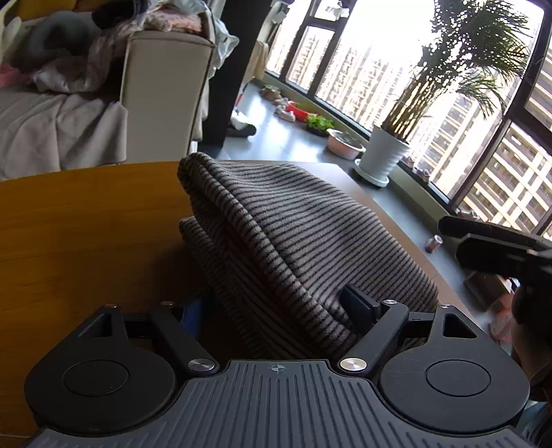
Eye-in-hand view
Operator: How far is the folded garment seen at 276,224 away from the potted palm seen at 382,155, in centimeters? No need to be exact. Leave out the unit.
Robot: 186
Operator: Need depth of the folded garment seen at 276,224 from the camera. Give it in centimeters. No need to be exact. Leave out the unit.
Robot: 13
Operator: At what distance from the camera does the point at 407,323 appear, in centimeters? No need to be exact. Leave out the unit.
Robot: 9
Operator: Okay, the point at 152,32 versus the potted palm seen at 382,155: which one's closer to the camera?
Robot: point at 152,32
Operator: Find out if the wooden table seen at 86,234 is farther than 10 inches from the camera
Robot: No.
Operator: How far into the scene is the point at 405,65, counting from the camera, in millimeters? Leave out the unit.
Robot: 1782
